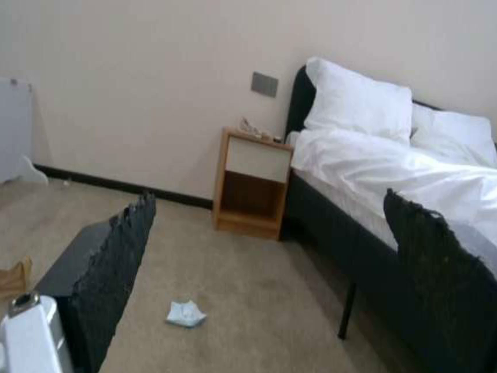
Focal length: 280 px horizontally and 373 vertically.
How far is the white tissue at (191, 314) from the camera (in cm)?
93.6
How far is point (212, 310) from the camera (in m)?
1.019
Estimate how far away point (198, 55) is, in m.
1.753
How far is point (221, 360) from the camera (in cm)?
82.6
